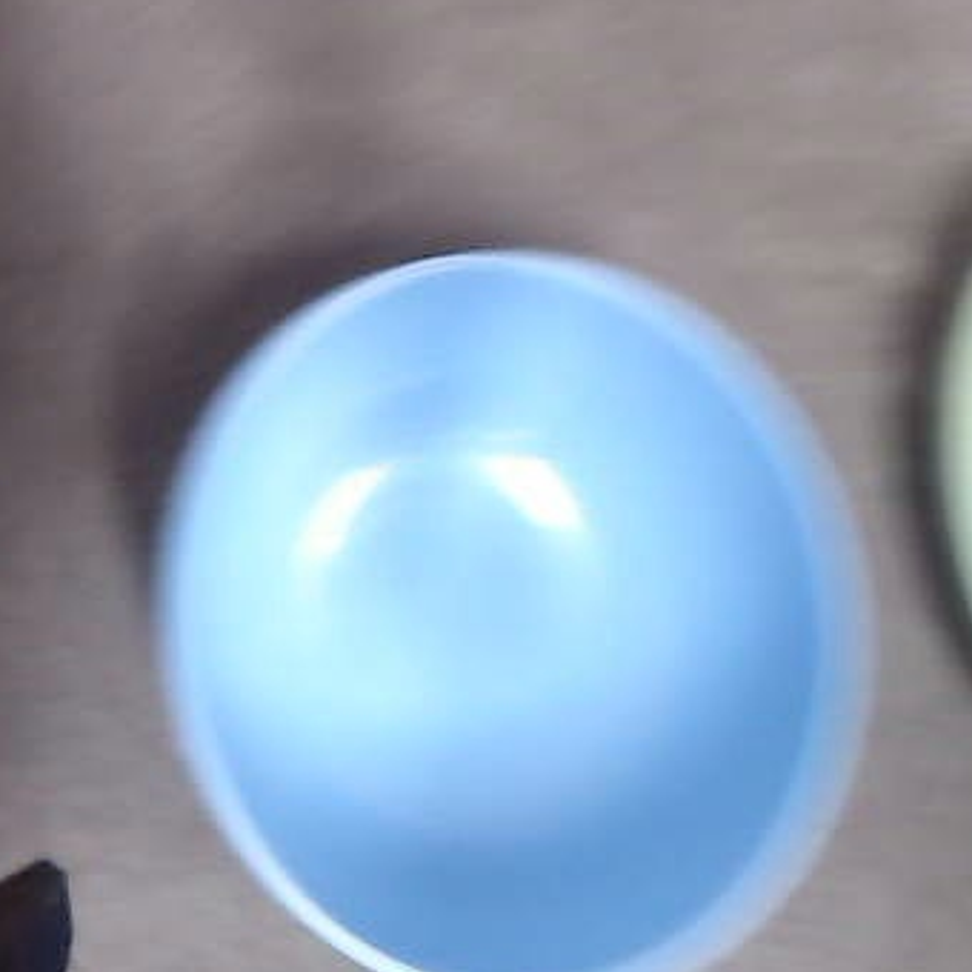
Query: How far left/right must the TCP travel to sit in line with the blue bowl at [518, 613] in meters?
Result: That's 0.005m left.
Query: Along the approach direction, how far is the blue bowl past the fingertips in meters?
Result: 0.163m from the fingertips.
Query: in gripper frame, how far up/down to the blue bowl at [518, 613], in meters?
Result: Move the gripper 0.037m down.
